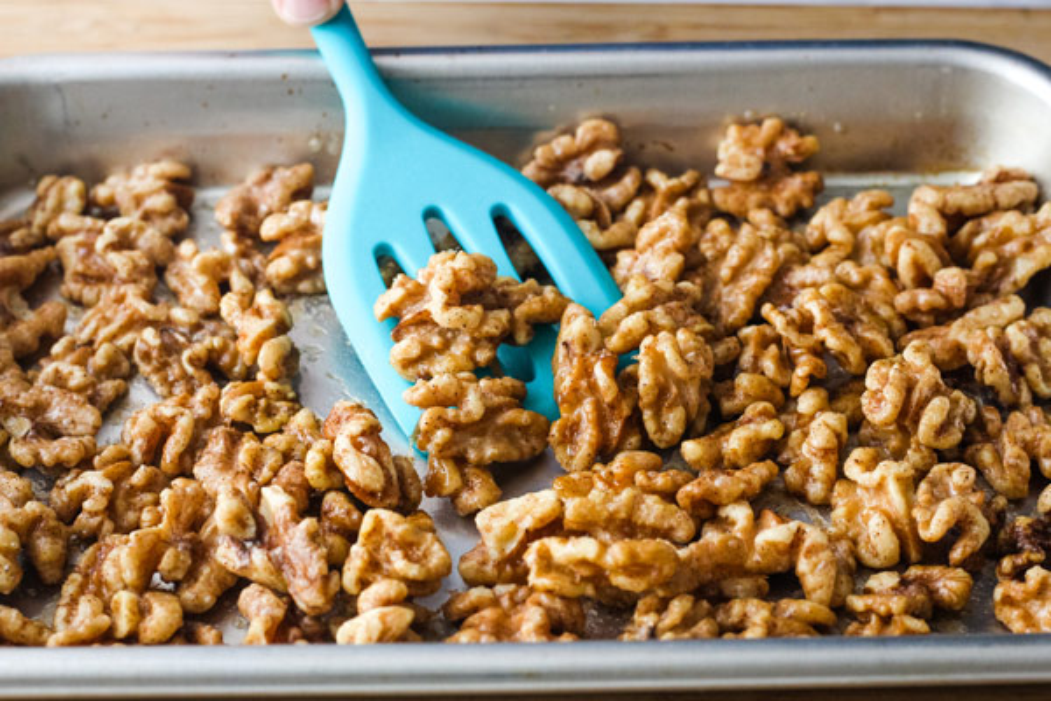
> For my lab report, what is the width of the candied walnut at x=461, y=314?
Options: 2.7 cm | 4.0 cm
2.7 cm
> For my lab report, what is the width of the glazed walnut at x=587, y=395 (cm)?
1.6 cm
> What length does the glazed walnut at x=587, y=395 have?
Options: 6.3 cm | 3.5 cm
3.5 cm
